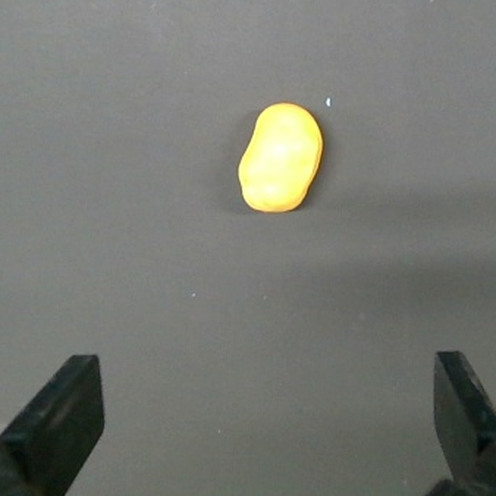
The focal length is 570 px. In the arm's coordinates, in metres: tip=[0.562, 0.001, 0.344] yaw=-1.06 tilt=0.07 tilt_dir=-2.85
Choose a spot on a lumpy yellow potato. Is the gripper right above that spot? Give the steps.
Lumpy yellow potato: at (279, 162)
Spot straight below the gripper: (298, 191)
Error right in the picture ≈ -0.015 m
Error up in the picture ≈ 0.027 m
Picture right, in the arm's axes = (cos(yaw), sin(yaw)) = (cos(-1.06), sin(-1.06)) = (0.489, -0.872)
Picture up, in the arm's axes = (-sin(yaw), cos(yaw)) = (0.872, 0.489)
Move = error right * picture right + error up * picture up = -0.015 * (0.489, -0.872) + 0.027 * (0.872, 0.489) = (0.016, 0.026) m
Goal = tip + move = (0.562, 0.001) + (0.016, 0.026) = (0.578, 0.027) m
Distance to move = sqrt(0.016^2 + 0.026^2) = 0.031 m
Lined up (within 0.02 m)? 0.031 >= 0.02, so no
